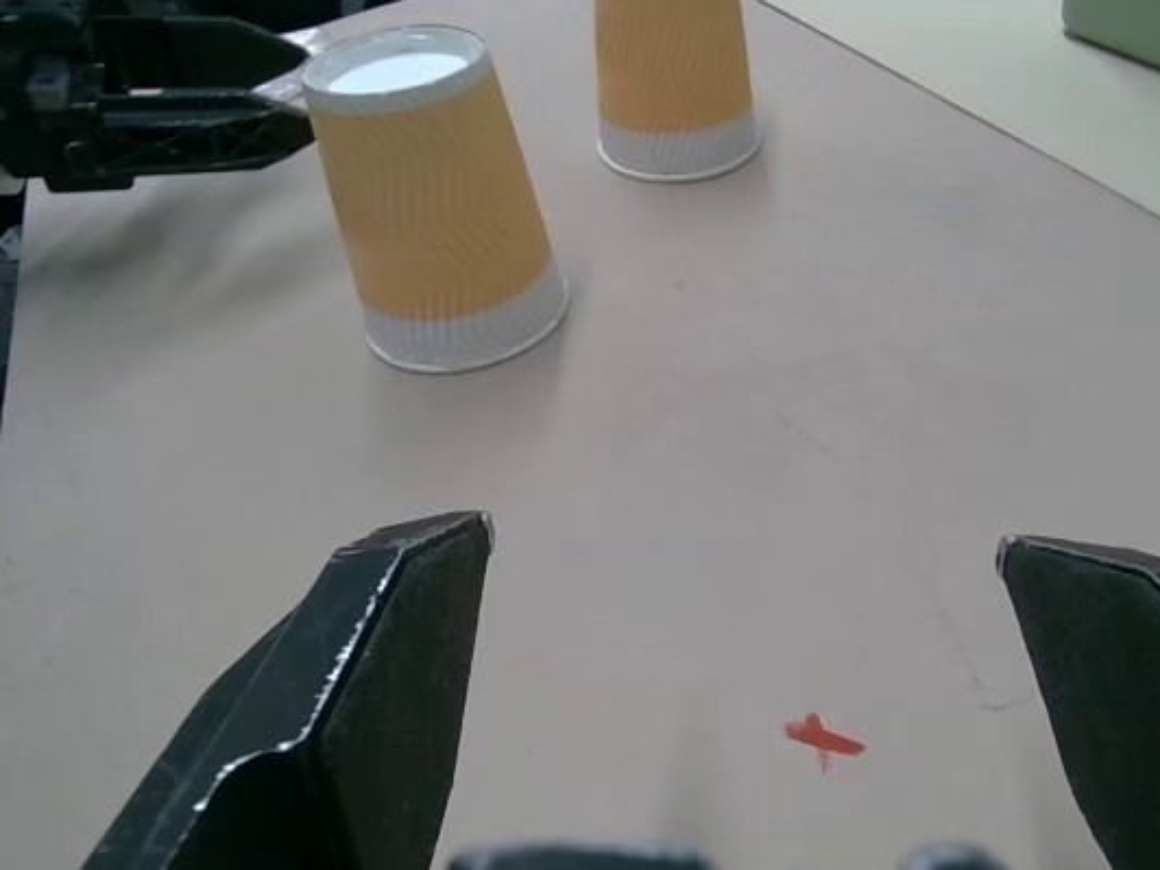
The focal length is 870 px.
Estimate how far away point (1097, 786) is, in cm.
8.3
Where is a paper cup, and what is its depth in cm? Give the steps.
Pixel: (458, 280)
Endpoints: (393, 31), (481, 365)
Size in pixels = sqrt((481 - 393)**2 + (365 - 31)**2) = 345 px
Physical size ~ 10.0 cm
Depth = focal length * physical size / size in pixels = 870 * 10.0 / 345 = 25.2 cm
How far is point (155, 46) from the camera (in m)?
0.340
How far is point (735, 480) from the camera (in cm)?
23.7
